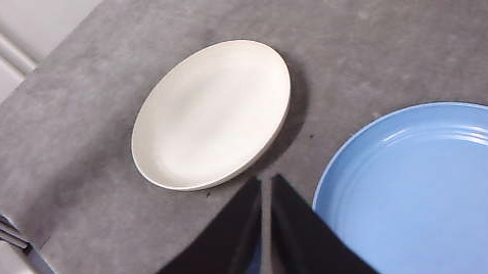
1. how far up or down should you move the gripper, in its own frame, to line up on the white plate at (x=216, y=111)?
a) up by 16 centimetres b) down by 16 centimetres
b
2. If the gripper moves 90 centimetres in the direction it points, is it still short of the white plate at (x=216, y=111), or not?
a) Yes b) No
b
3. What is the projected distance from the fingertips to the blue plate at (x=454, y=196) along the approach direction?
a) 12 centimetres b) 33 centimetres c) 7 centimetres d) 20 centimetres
d
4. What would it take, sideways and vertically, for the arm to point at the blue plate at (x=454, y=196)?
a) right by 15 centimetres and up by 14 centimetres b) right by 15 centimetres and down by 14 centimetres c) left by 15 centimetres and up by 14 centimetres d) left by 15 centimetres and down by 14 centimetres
b
